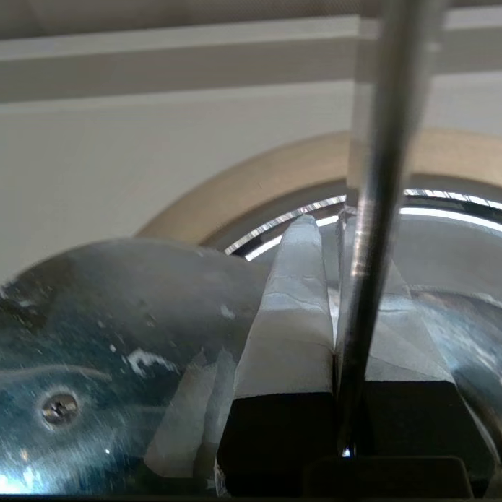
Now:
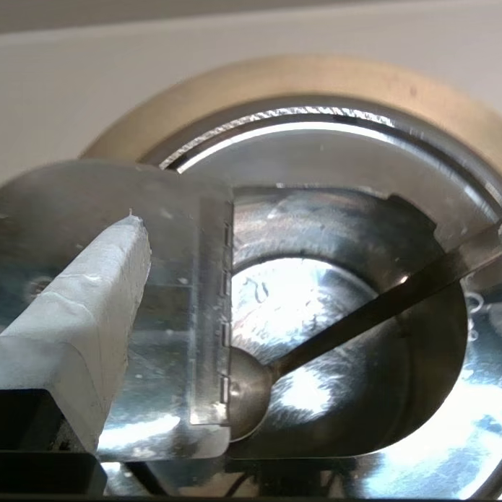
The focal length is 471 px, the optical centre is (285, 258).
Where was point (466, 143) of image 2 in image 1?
out of view
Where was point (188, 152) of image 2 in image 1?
[261, 235]
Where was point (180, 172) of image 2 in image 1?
[248, 259]
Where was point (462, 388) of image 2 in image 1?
out of view
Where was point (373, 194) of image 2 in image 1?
[495, 304]
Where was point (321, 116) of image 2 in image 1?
[429, 200]
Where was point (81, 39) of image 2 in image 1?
[161, 105]
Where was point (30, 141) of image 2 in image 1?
[89, 211]
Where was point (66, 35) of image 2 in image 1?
[145, 101]
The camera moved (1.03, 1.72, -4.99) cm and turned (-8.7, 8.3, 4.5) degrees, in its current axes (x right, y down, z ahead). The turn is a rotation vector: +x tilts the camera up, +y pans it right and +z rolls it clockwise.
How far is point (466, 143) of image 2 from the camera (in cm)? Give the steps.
Match in image 1: out of view, so can't triangulate
Estimated depth ≈ 25.7 cm
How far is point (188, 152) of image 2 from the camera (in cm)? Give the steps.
Match in image 1: (261, 235)
Lens distortion: small
Without the rotation = (261, 235) rotated by (8.7, -8.3, -4.5) degrees = (186, 166)
Shift in y = 166 - 152 = 14 px
Pixels from centre = 166 - 258 = -92 px
Depth = (focal length * move down - pixels from centre * move ahead) / shift = (471 * 1.72 - (-92) * (-4.99)) / 14 = (810.12 - 459.08) / 14 = 351.04 / 14 = 25.1 cm
